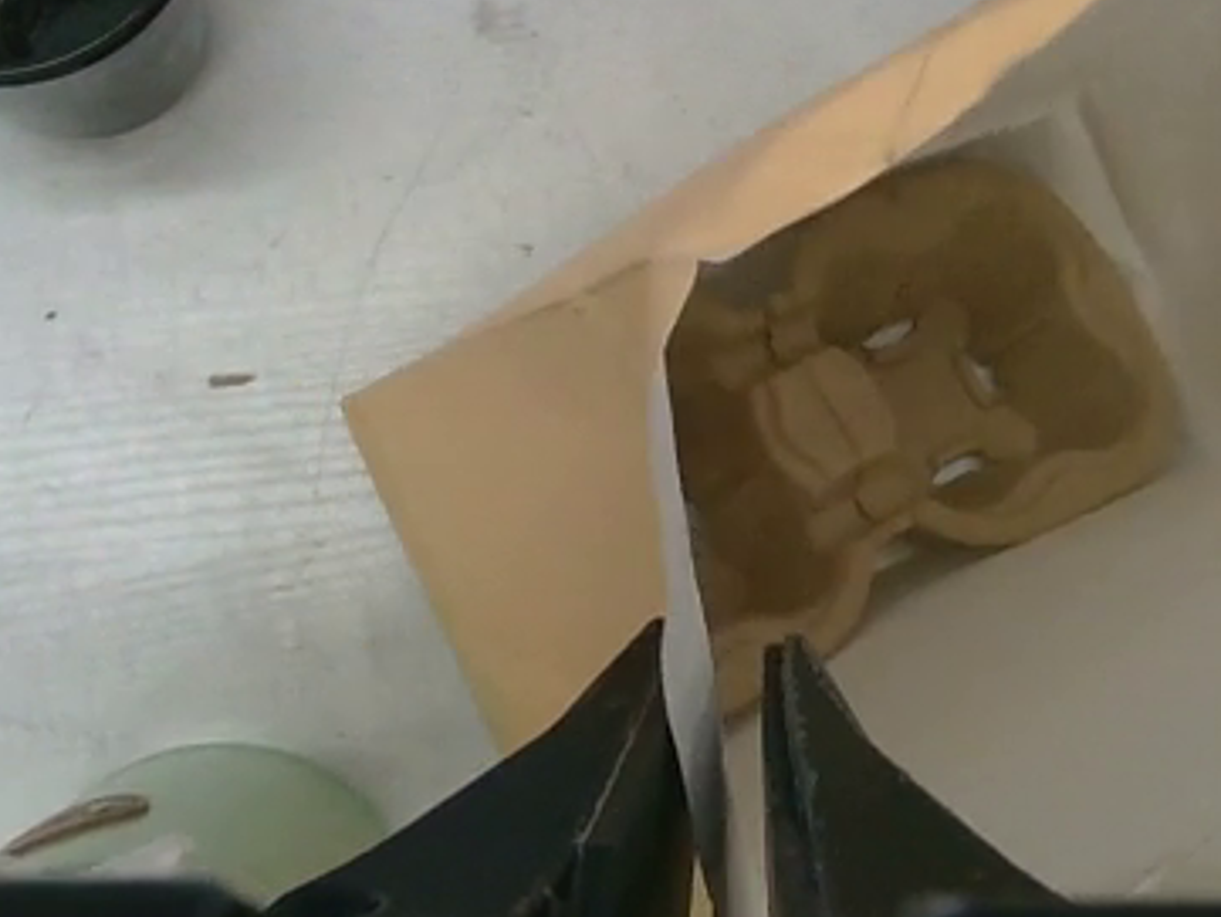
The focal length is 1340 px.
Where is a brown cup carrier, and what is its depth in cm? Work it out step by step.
Position in the image: (952, 377)
Edges: (791, 256), (951, 542)
Span in pixels = √((951 - 791)² + (542 - 256)²) = 328 px
Actual span ≈ 8.0 cm
Distance = focal length · actual span / span in pixels = 1340 · 8.0 / 328 = 32.7 cm
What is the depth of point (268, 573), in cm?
37.2
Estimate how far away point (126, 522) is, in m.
0.36
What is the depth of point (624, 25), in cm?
39.8
